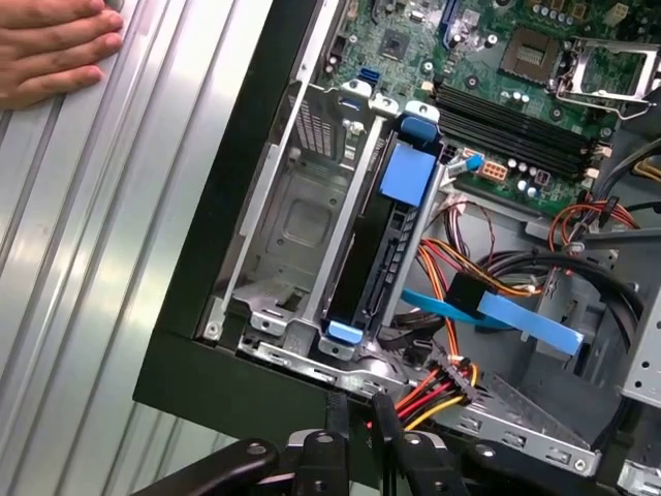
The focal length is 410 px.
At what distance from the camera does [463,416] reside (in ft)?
0.615

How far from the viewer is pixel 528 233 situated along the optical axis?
342 millimetres

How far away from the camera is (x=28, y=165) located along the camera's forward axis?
356 mm

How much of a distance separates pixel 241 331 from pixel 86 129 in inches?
11.12

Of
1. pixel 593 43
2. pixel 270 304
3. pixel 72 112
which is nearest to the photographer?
pixel 270 304

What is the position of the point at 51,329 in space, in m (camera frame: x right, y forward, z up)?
(-0.248, 0.358, -0.067)

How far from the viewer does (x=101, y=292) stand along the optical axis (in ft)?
1.175

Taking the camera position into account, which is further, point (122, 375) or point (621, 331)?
point (122, 375)

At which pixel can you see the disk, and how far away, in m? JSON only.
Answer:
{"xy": [387, 249], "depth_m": 0.203}

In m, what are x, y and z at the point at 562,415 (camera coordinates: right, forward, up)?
(0.160, 0.279, -0.112)

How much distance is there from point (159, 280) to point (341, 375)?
234mm

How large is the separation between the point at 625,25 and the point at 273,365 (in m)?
0.391

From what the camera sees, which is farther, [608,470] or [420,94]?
[420,94]

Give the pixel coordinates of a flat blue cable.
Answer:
(505, 315)

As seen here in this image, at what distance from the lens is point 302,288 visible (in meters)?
0.350

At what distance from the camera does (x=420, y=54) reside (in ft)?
1.109

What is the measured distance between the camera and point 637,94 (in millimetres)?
313

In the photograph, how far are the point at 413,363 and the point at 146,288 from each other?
0.237 metres

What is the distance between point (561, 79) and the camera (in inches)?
13.13
